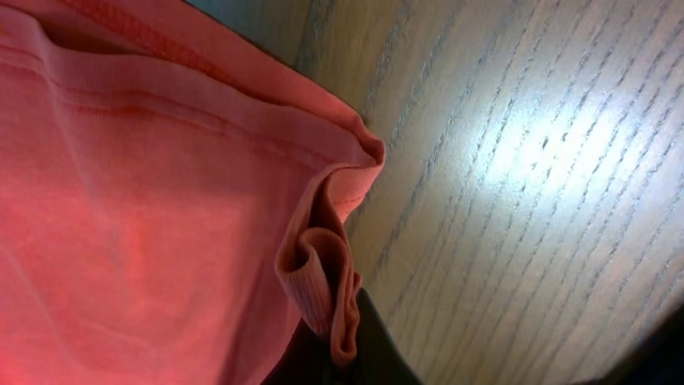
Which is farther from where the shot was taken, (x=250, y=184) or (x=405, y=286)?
(x=405, y=286)

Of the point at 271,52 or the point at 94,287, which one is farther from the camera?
the point at 94,287

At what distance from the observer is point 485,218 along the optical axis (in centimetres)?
12.5

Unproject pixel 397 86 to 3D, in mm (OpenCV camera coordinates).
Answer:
(18, -32, 106)

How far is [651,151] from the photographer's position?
0.11 metres

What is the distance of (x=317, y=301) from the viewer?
0.263 ft

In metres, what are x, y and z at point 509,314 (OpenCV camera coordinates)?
(0.073, 0.053, 0.147)

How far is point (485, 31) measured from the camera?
3.79 inches

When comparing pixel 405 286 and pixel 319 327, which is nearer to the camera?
pixel 319 327

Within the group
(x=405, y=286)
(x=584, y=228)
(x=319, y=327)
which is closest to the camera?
(x=319, y=327)

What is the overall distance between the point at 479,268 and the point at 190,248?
4.57 inches

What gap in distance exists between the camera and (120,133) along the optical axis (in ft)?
0.38

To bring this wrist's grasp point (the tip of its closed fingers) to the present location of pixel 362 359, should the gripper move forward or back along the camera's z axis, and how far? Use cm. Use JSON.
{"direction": "back", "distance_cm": 3.5}

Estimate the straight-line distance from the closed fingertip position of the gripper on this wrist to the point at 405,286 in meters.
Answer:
0.06

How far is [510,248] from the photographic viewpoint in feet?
0.43

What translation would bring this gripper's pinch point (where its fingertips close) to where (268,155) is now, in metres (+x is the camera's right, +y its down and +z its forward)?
(-0.023, -0.047, 0.023)

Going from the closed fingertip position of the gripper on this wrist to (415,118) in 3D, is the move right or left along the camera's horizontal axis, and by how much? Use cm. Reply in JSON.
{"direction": "right", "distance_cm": 2.4}

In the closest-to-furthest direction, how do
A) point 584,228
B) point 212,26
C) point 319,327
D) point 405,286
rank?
1. point 319,327
2. point 212,26
3. point 584,228
4. point 405,286

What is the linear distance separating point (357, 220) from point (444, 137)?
0.144 feet

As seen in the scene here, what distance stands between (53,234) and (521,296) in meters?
0.20

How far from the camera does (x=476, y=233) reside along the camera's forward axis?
0.13m

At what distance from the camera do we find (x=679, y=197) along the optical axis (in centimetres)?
11.4

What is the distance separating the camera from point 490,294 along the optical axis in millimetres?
142

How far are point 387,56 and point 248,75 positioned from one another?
0.04 metres

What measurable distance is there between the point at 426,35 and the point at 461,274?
91mm

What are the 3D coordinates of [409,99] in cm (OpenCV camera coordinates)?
(2.2, -2.8, 10.8)

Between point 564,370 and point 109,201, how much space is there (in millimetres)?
210
